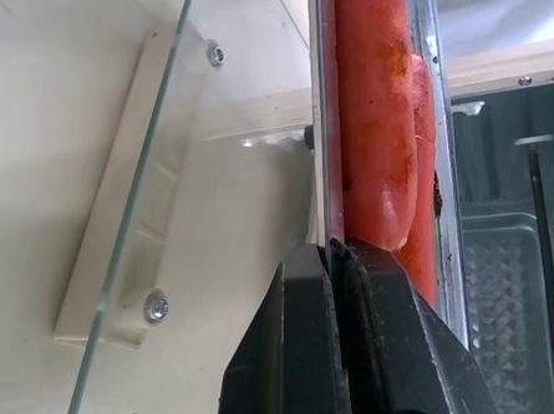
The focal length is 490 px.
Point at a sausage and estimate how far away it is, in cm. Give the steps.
Pixel: (374, 41)
Opposite edges: (339, 85), (410, 81)
Span in the image = √((410 − 339)² + (85 − 81)²) = 71 px
True span ≈ 1.5 cm
Distance = focal length × true span / span in the image = 490 × 1.5 / 71 = 10.4 cm
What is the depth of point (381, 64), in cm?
10.2
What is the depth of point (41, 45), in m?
0.186
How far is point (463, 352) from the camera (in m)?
0.068
